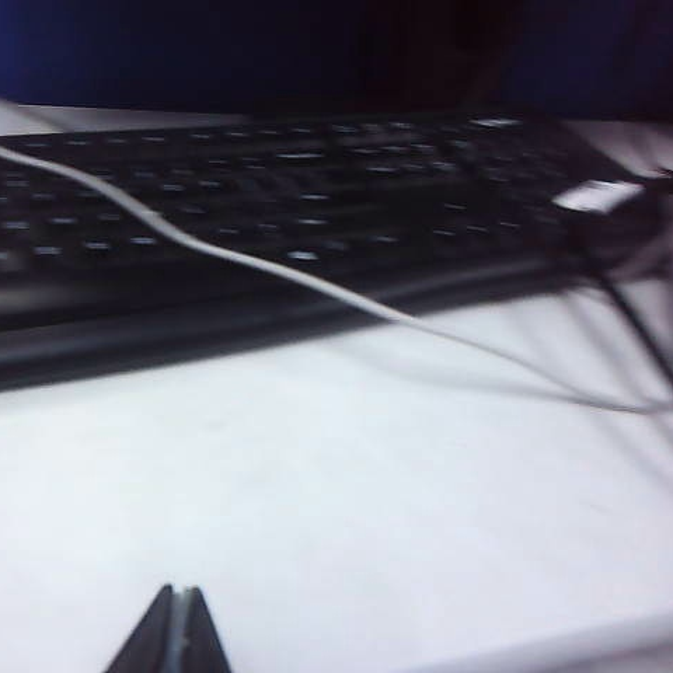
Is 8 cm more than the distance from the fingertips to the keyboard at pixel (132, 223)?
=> nope
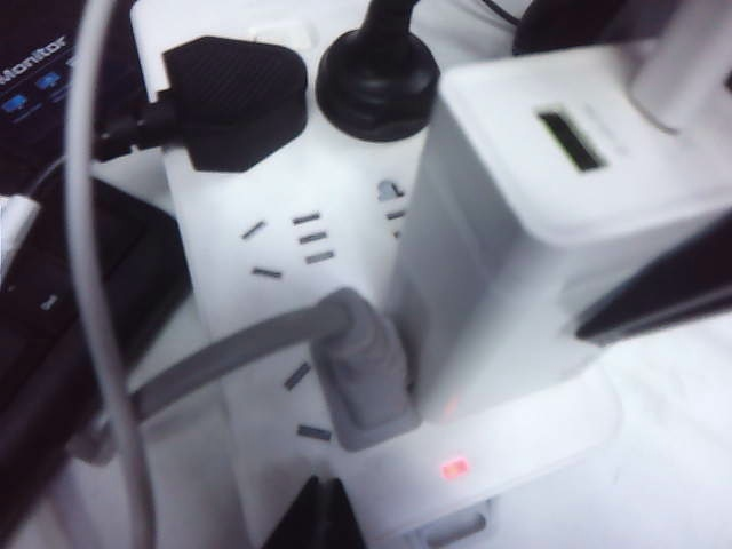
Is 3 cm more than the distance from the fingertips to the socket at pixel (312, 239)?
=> nope
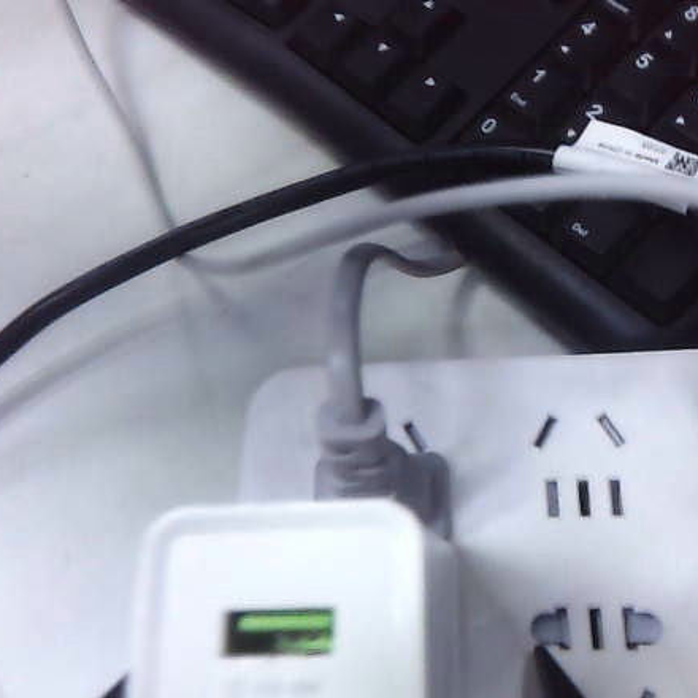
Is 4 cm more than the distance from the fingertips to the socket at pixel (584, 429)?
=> nope
